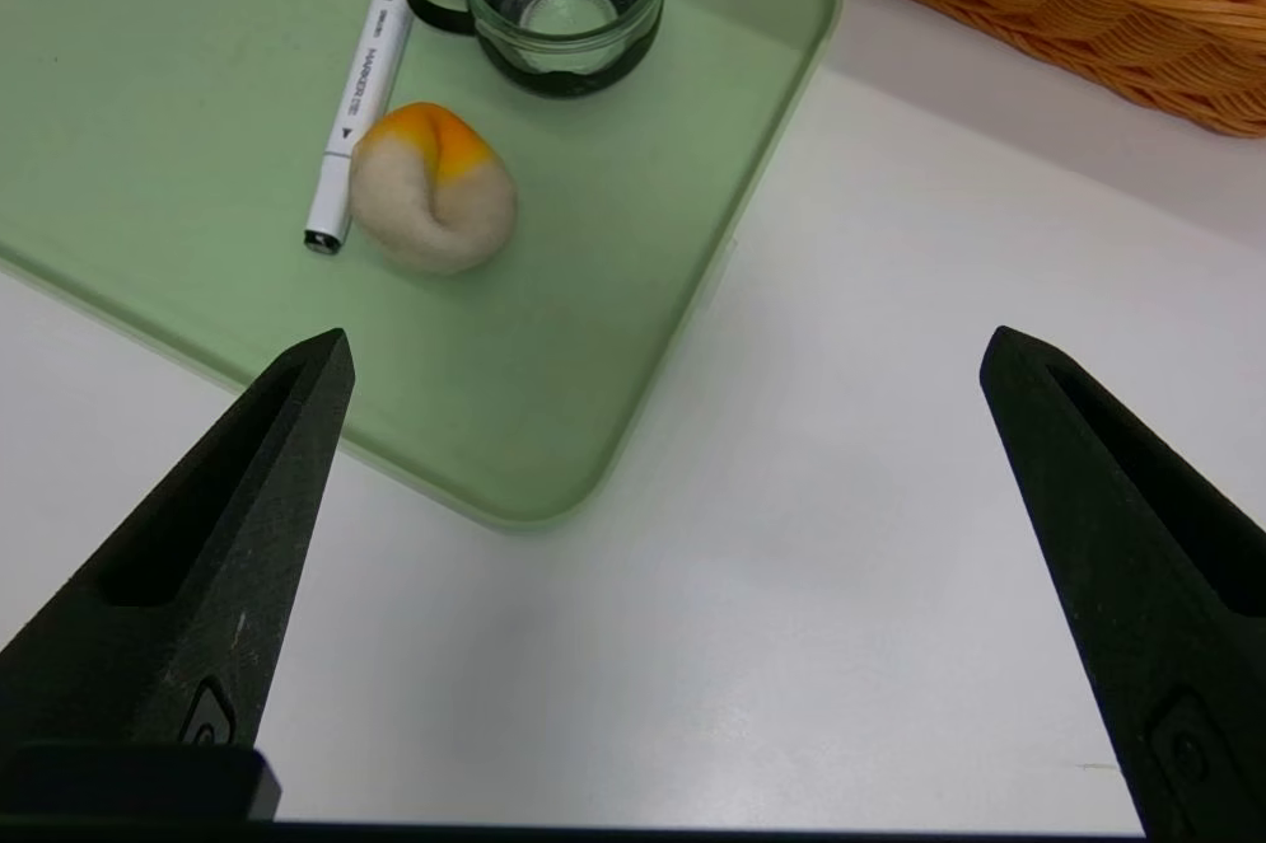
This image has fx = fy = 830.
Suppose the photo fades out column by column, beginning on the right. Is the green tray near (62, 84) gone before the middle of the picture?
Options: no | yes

no

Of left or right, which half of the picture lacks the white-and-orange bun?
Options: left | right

right

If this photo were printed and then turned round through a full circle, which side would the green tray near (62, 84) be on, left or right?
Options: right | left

left

